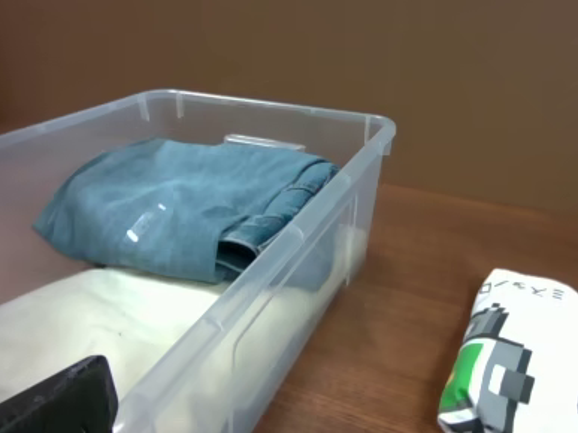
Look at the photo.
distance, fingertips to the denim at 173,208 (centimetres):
32.2
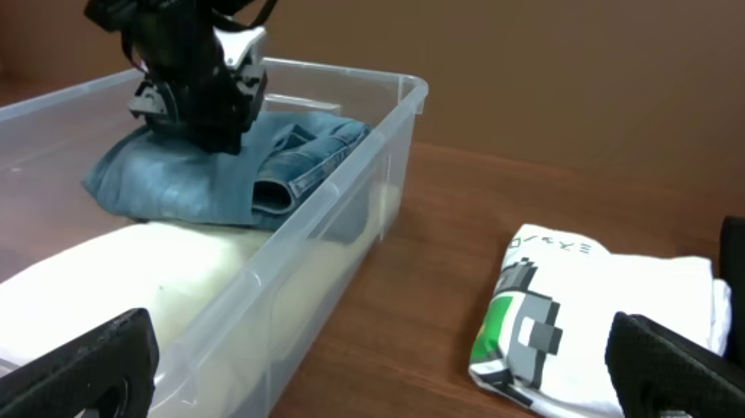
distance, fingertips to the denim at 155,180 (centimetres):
33.4
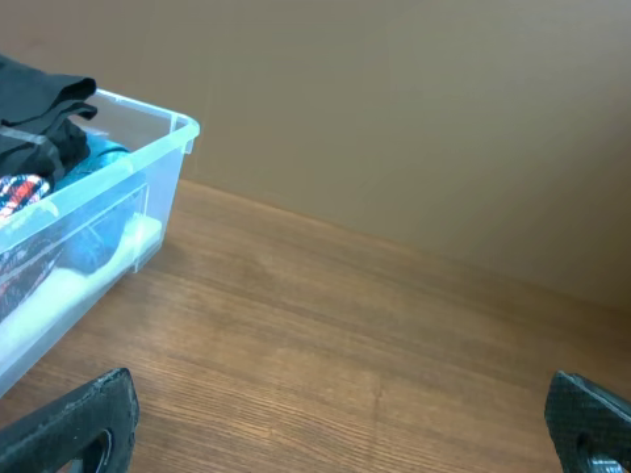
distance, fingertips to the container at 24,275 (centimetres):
23.9
